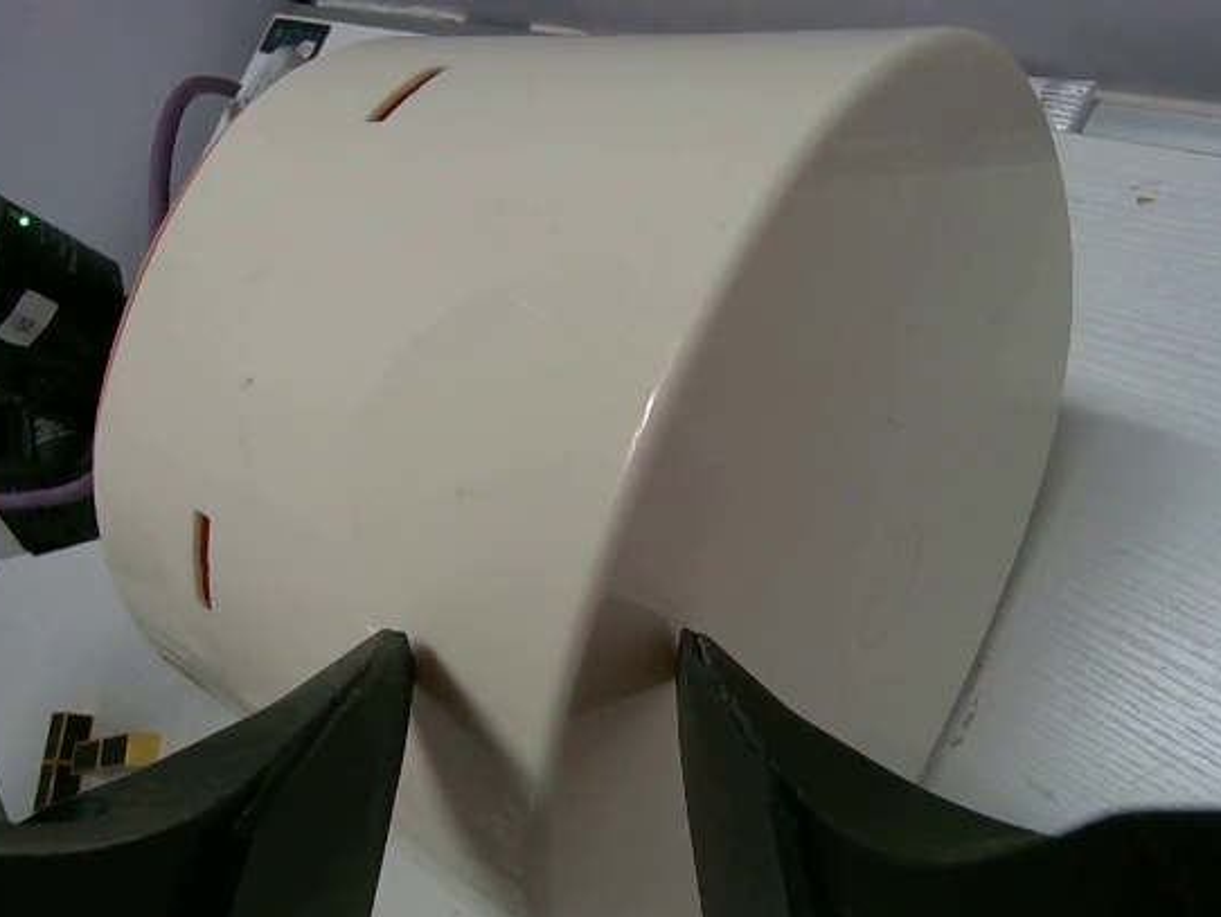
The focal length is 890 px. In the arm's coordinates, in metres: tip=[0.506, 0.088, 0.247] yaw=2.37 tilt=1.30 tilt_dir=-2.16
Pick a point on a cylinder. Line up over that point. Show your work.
Cylinder: pixel (539, 354)
Where the gripper would land: (544, 652)
Gap right in the image ≈ 0.017 m
Gap up in the image ≈ 0.039 m
Image right, in the arm's axes = (cos(yaw), sin(yaw)) = (cos(2.37), sin(2.37)) = (-0.717, 0.697)
Image up, in the arm's axes = (-sin(yaw), cos(yaw)) = (-0.697, -0.717)
Move = gap right × image right + gap up × image up = 0.017 × (-0.717, 0.697) + 0.039 × (-0.697, -0.717) = (-0.039, -0.016) m
Goal = tip + move = (0.506, 0.088) + (-0.039, -0.016) = (0.467, 0.072) m
Distance to move = √((-0.039)² + (-0.016)²) = 0.042 m
Lined up already (within 0.02 m)? 0.042 ≥ 0.02, so no
